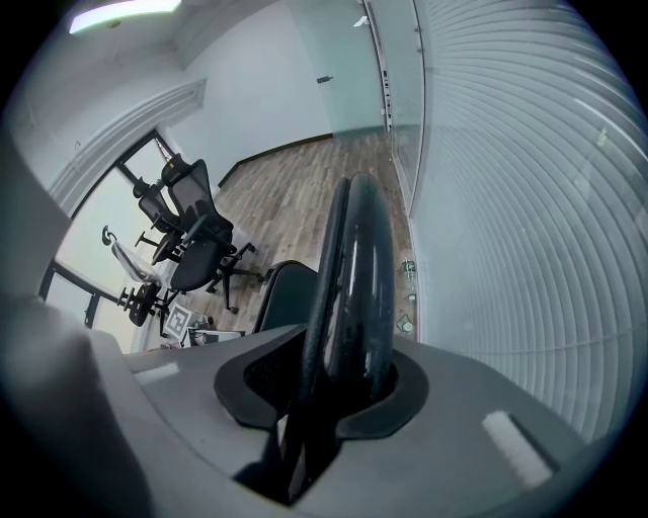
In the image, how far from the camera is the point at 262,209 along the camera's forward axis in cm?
165.7

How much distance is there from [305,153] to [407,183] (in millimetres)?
1708

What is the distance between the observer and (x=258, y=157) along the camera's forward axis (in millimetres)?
2562

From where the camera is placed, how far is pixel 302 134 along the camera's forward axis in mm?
2147

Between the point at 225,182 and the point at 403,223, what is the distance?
3.079 metres

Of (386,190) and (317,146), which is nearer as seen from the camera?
(386,190)

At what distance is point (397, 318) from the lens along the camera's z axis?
0.820 meters

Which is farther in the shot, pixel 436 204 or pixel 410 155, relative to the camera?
pixel 410 155

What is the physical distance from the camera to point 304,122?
1970 mm

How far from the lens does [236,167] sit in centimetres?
267.1

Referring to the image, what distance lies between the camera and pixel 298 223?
140.0 cm

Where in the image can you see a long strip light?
(110,14)

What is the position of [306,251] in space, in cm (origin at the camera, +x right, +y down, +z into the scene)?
(-14.8, 0.1, 121.4)

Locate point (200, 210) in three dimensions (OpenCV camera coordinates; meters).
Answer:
(-0.873, -0.284, 0.890)

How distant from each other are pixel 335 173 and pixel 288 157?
3.668 feet

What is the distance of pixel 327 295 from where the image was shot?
72mm

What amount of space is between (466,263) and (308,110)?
264.4cm

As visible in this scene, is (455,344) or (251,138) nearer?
(455,344)
